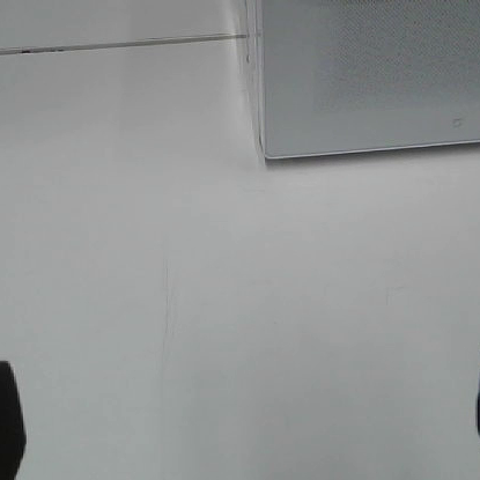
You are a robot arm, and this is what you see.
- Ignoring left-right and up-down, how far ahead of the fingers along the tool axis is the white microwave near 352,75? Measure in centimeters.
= 38.6
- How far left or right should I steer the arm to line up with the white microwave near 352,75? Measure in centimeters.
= right by 8.6
